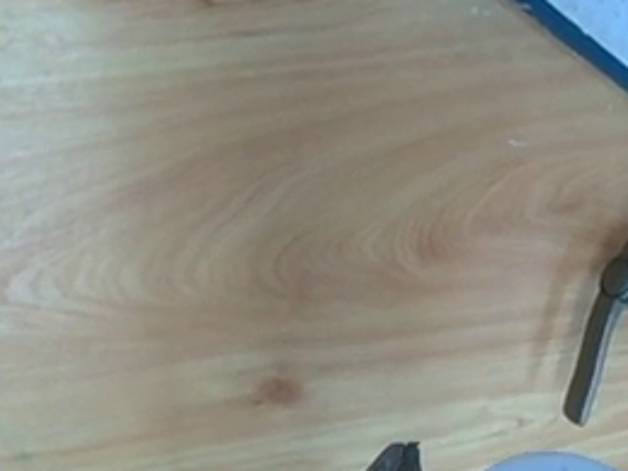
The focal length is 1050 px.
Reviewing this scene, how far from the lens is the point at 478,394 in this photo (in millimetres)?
414

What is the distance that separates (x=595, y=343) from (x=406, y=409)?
78mm

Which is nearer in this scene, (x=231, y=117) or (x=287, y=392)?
(x=231, y=117)

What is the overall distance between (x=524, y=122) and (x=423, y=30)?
0.165 ft

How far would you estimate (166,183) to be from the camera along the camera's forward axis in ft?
1.201

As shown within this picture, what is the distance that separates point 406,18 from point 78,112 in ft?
0.353

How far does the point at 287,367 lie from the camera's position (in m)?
0.395

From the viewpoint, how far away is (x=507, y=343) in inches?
16.09

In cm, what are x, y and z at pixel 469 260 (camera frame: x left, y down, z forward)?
(-5.8, 0.9, 39.4)

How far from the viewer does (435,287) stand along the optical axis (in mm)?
395

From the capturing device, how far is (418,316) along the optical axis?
398mm

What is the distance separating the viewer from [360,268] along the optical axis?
1.271 feet

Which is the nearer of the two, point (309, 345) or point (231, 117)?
point (231, 117)

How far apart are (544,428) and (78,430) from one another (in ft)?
0.585

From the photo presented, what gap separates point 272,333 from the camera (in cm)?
39.0

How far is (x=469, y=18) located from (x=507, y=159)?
0.172ft

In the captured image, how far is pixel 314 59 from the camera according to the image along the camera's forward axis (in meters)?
0.360

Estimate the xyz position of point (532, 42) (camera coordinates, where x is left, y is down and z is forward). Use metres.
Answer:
(-0.077, -0.068, 0.369)

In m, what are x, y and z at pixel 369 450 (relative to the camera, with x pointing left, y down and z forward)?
(-0.022, 0.084, 0.413)

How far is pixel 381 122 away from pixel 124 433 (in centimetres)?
14.3

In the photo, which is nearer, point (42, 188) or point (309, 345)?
point (42, 188)
